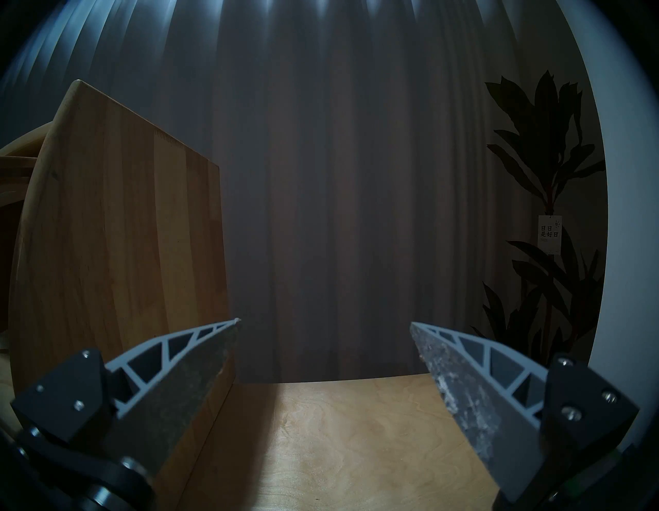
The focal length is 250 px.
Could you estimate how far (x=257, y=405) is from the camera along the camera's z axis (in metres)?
0.382

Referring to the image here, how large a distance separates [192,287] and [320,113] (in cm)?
86.0

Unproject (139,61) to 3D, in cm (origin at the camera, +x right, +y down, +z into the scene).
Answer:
(-80.3, -82.6, 85.7)

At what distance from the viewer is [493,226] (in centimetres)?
97.2

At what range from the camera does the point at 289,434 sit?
322mm

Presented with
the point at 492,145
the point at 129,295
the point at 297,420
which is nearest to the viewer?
the point at 129,295

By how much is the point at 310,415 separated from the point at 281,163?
2.729 feet

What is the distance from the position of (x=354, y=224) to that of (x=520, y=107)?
2.303ft

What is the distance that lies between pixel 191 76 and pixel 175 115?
180 mm

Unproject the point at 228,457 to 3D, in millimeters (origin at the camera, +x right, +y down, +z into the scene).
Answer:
(-123, 259, 277)

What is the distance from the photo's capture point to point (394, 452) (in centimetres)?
28.4

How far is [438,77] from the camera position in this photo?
92.3 cm

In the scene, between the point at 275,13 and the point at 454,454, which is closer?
the point at 454,454

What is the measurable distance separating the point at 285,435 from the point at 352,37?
1282 mm

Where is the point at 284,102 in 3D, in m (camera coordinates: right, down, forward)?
(-0.162, -0.580, 0.923)

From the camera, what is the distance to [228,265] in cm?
94.8

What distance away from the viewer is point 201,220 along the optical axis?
1.161ft

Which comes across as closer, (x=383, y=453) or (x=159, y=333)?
(x=159, y=333)

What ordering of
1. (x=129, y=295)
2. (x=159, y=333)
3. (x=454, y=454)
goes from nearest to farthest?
1. (x=129, y=295)
2. (x=159, y=333)
3. (x=454, y=454)

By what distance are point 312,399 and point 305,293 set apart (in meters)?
0.577

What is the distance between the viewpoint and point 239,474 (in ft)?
0.823

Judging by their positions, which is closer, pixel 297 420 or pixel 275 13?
pixel 297 420

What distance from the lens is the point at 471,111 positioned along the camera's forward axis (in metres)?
0.945
